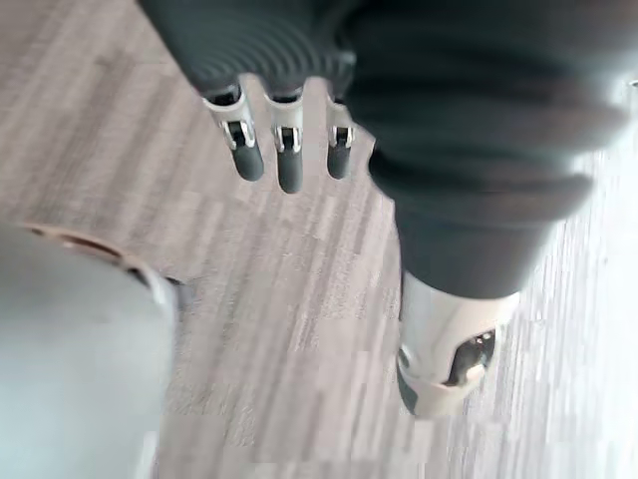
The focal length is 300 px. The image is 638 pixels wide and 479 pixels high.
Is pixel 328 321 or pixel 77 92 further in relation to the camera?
pixel 328 321

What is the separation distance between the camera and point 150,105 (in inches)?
23.10

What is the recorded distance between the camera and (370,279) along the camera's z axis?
867 mm

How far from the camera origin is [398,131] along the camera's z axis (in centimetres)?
5.7

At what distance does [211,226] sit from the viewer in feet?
2.060

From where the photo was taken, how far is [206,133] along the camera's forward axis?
0.637m

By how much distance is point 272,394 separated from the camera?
67.7 cm

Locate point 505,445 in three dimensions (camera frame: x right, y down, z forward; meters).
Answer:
(0.726, 0.801, 1.215)

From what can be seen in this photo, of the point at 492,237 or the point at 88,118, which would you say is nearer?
the point at 492,237

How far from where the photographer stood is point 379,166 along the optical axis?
0.066 metres

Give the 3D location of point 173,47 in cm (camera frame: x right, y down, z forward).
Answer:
(-3.1, -4.1, 6.2)

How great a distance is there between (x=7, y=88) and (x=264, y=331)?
615 mm

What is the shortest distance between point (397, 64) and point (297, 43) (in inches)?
0.79

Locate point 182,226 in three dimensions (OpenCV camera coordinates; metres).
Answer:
(-0.283, -0.041, 0.598)

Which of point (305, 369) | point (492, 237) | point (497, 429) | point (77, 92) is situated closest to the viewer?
point (492, 237)

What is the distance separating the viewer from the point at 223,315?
0.629 metres

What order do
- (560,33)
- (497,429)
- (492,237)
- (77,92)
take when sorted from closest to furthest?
(560,33), (492,237), (77,92), (497,429)

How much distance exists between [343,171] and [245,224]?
0.507 meters

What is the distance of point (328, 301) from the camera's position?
2.558ft

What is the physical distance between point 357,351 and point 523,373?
3.239 ft

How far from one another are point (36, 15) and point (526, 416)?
1.978 m

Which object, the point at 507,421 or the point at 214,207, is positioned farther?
the point at 507,421

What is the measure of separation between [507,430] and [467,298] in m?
1.546
